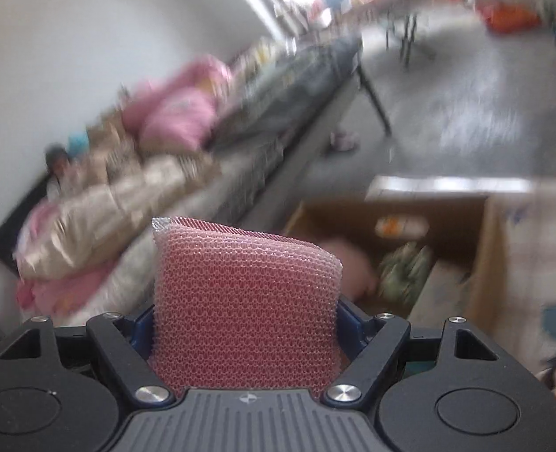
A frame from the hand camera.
Query: camera to point (53, 81) distance pls
In meters, please.
Result: 1.92 m
Query: camera to point (222, 86) distance pls
In meters, please.
Result: 1.16 m
Query: camera to the box near (485, 255) distance pls
In meters, please.
Result: 0.25 m
Query: camera to point (25, 13) distance pls
In meters, please.
Result: 1.63 m
Query: camera to point (352, 284) distance pls
In meters, please.
Result: 0.41 m
